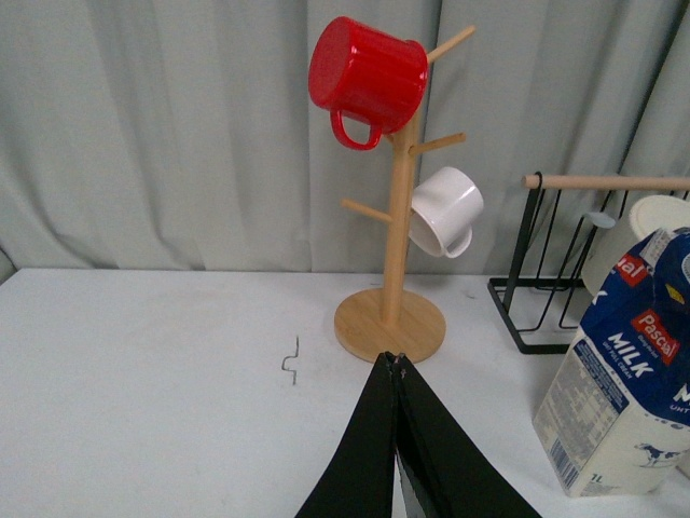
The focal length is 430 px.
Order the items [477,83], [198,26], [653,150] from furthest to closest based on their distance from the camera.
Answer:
[653,150] → [477,83] → [198,26]

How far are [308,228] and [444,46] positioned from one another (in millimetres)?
259

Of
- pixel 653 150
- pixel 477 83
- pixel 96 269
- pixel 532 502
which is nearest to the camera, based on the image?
pixel 532 502

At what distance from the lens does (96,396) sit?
405 millimetres

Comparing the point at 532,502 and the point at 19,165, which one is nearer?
the point at 532,502

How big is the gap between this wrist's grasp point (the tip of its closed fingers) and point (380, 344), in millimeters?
358

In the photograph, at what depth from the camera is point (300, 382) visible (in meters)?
0.426

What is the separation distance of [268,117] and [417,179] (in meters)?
0.175

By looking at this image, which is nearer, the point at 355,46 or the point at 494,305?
the point at 355,46

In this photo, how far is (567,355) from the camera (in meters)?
0.339

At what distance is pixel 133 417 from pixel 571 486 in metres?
0.371

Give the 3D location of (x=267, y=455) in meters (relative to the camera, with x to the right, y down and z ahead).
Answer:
(-0.064, 0.158, 0.355)

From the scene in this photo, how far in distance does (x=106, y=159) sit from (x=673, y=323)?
531 millimetres

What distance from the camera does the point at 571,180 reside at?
44.1cm

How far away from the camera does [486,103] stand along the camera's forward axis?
0.433 m

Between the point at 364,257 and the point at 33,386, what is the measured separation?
1.264 feet

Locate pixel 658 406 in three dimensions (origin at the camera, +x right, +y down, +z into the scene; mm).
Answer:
(189, 85, 257)

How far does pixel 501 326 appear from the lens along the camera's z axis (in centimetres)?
50.6

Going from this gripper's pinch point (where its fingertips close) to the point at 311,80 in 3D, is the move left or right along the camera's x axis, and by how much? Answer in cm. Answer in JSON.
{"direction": "left", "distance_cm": 3.5}

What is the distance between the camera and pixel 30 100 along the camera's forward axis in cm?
43.8

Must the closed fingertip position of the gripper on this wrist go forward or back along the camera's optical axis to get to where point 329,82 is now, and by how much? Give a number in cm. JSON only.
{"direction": "forward", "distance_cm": 20.7}

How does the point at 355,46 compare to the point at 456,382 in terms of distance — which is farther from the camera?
the point at 456,382

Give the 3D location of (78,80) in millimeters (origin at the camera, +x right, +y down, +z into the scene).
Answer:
(-261, -181, 417)

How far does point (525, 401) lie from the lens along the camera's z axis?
0.411 m

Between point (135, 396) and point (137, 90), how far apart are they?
304mm

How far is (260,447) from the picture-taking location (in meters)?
0.362

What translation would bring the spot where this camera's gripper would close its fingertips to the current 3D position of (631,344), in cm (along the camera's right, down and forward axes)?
(18.9, 3.3, 19.3)
